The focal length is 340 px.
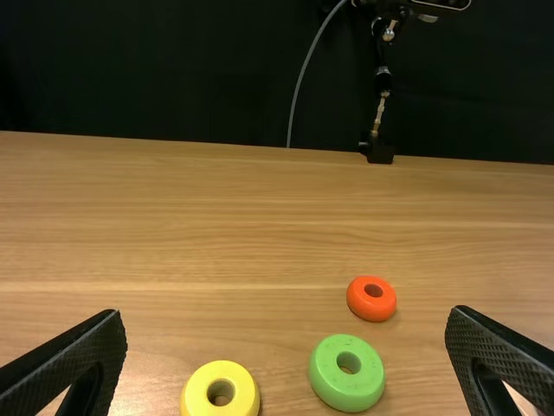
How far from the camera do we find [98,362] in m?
0.068

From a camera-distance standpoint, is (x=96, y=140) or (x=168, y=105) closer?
(x=96, y=140)

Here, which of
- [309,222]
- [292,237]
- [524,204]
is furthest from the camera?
[524,204]

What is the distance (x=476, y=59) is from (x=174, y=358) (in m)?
0.755

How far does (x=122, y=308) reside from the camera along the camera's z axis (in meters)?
0.272

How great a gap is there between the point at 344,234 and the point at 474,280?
0.144 m

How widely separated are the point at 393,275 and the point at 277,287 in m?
0.123

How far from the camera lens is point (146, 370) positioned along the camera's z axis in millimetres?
230

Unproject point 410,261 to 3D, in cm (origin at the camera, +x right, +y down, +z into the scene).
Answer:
(14.3, 6.0, 37.0)

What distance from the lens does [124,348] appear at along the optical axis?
0.081m

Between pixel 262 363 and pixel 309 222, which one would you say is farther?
pixel 309 222

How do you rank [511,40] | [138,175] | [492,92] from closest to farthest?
[138,175]
[511,40]
[492,92]

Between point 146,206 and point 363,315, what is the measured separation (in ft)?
0.899

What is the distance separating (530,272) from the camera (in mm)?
376

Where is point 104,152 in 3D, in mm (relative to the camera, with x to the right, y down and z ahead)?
(-273, -84, 522)

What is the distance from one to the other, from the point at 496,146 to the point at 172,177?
2.385 ft

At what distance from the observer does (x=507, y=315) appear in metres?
0.315

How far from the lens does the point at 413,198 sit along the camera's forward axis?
504 mm

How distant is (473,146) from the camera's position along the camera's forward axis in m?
0.771

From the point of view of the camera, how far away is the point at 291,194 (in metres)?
0.470

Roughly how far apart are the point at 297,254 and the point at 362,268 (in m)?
0.069

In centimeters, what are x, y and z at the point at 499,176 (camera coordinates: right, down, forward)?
(40.8, -5.6, 62.5)

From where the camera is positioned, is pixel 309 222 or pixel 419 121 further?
pixel 419 121
